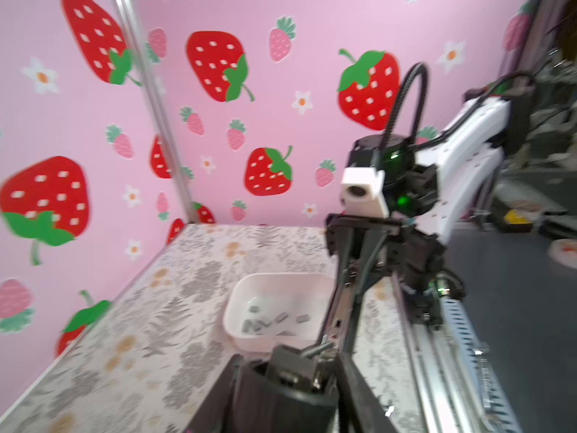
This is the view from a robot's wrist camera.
real distance pixel (164, 115) to pixel (229, 70):
273 millimetres
depth at pixel (333, 15):
615 millimetres
pixel (111, 401) to pixel (333, 15) dist:
907 millimetres
d_depth(pixel (164, 115), pixel (82, 267)):
233 millimetres
pixel (96, 249) distance from pixel (23, 80):
357 millimetres
depth reading for pixel (229, 70):
723 millimetres
